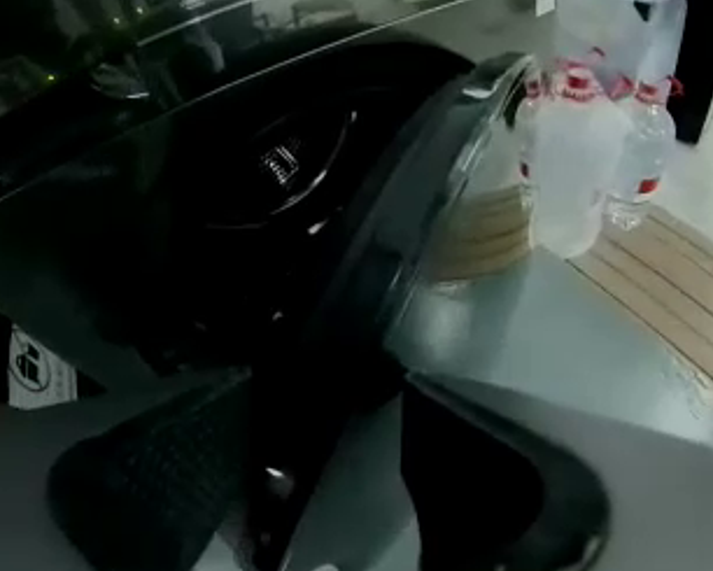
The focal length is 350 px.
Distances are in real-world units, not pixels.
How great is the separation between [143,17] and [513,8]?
0.30 meters

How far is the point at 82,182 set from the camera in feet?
0.56

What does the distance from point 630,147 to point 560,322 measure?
0.55 meters

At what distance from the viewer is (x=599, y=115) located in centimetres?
65.4

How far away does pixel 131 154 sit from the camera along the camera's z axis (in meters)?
0.17

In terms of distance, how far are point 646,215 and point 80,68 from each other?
4.859ft

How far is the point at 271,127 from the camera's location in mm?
205

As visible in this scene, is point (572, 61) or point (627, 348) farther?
point (572, 61)

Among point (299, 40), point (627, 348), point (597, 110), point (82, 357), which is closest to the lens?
point (299, 40)

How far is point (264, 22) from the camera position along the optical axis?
0.514 ft

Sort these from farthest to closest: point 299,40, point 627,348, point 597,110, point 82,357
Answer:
1. point 627,348
2. point 597,110
3. point 82,357
4. point 299,40

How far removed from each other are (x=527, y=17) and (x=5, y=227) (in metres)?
0.46

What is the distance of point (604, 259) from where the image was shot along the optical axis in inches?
37.18

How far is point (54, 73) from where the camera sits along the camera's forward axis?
12.2 centimetres

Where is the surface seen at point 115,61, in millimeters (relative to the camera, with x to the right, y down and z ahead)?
(-128, -111, 134)

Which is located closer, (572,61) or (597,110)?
(597,110)

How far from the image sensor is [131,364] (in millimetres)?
298

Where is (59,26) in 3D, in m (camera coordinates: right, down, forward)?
(-0.150, -0.120, 0.108)

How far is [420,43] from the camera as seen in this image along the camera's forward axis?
21.5 centimetres

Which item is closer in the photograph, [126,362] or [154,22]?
[154,22]

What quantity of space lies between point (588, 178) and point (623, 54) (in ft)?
1.90

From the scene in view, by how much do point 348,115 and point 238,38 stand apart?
94mm

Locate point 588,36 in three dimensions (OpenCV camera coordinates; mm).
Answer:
(837, -808, 906)
